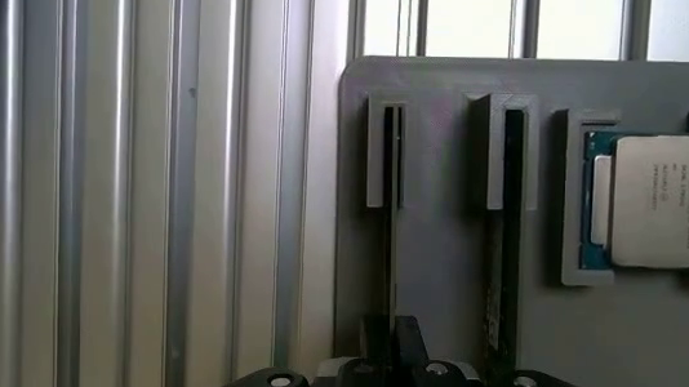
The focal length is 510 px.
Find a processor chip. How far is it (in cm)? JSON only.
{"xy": [666, 201], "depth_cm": 15.9}
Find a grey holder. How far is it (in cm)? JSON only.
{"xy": [453, 298], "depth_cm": 17.6}
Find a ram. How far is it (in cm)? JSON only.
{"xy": [390, 192], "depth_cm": 15.3}
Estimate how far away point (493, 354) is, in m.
0.167
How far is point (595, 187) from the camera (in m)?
0.161
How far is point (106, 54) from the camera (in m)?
0.181
